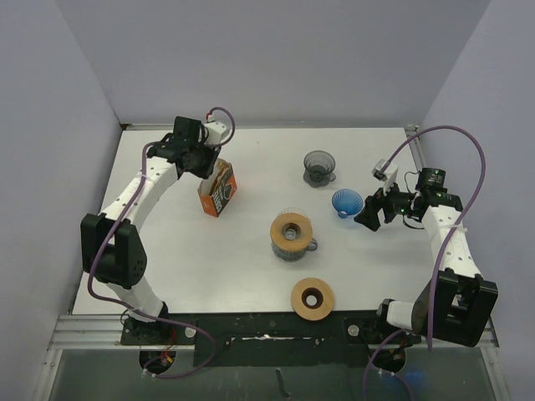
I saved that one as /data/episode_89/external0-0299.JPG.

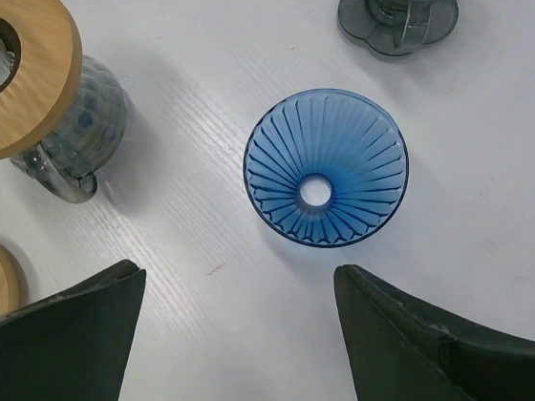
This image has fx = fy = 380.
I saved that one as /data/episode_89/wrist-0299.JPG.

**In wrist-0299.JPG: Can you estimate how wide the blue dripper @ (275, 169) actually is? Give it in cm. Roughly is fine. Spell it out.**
Nine centimetres

